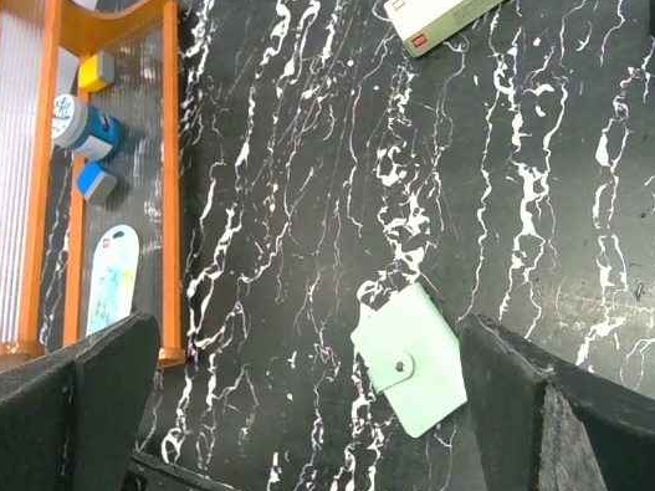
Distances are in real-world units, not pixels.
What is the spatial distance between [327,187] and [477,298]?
19.2 centimetres

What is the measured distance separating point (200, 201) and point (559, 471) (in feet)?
1.920

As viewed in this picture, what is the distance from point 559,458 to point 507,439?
0.025 meters

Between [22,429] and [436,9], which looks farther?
[436,9]

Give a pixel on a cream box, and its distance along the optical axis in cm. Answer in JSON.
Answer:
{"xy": [453, 1], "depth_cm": 48.8}

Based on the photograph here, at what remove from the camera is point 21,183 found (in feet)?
1.765

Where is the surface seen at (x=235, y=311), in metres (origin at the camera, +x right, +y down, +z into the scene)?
(-0.096, 0.069, 0.563)

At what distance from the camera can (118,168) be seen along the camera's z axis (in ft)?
2.311

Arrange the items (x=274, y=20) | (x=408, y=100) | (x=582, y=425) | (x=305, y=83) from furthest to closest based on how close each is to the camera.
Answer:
(x=274, y=20) → (x=305, y=83) → (x=408, y=100) → (x=582, y=425)

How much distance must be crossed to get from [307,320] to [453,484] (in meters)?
0.194

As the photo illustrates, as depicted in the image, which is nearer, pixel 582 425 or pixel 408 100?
pixel 582 425

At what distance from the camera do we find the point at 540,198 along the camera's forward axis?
0.437 meters

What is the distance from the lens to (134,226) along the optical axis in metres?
0.655

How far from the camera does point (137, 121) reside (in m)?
0.711

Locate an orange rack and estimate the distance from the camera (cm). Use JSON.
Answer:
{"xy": [16, 143], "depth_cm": 56.4}

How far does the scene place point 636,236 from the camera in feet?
1.290

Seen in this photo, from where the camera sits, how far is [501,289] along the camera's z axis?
432mm

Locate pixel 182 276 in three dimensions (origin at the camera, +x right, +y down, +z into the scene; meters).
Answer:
(-0.166, 0.036, 0.615)

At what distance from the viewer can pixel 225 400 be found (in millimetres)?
540
